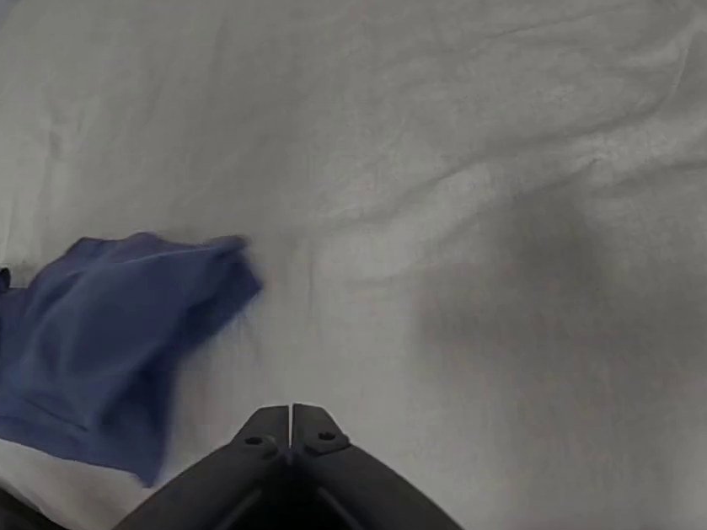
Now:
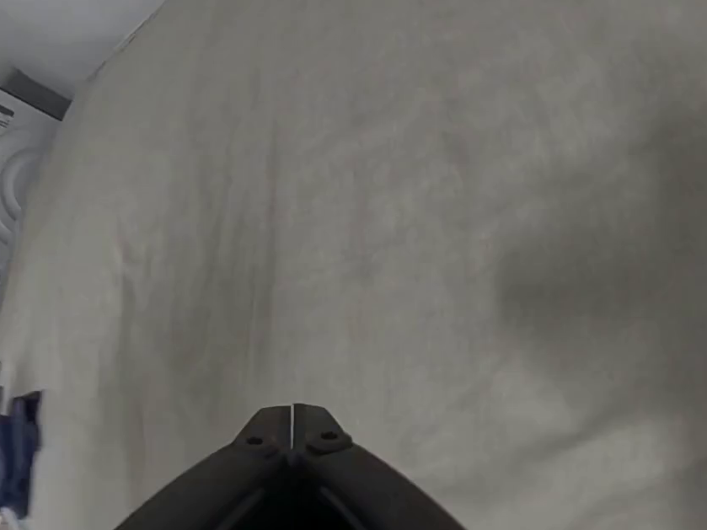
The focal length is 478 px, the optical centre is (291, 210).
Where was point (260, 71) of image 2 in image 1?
out of view
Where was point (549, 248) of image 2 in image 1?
[422, 91]
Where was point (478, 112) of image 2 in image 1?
[382, 19]
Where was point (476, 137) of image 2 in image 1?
[378, 32]
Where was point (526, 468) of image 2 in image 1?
[401, 217]
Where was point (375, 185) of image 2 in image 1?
[298, 58]
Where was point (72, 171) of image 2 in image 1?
out of view
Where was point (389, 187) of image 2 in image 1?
[309, 59]
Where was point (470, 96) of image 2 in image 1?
[378, 10]
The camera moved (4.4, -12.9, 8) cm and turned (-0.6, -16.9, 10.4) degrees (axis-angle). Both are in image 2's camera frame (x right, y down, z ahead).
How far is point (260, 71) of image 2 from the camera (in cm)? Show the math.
In image 1: out of view, so can't triangulate
Depth ≈ 48.6 cm
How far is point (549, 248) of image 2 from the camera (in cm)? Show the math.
In image 1: (422, 91)
Lens distortion: too large to triangulate
Depth ≈ 20.6 cm
